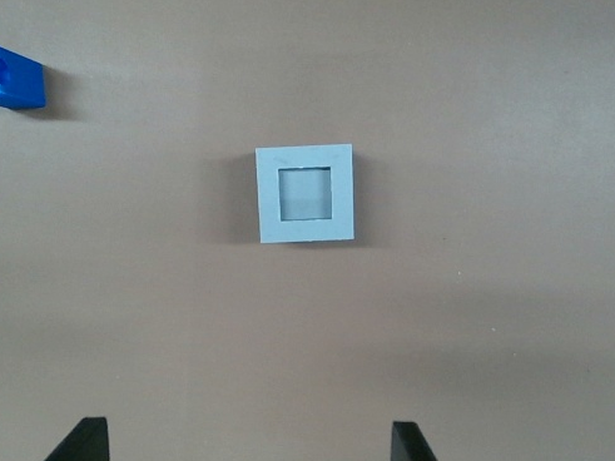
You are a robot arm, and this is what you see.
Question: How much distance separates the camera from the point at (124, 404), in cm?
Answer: Around 55.8 cm.

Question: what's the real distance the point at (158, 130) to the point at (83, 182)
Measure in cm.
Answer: Around 10.2 cm.

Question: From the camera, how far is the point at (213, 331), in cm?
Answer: Looks like 55.2 cm.

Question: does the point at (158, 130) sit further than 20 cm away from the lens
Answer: Yes

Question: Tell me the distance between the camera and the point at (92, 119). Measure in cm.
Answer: Looks like 51.6 cm.

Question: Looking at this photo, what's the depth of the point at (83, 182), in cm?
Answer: It's roughly 52.4 cm from the lens.

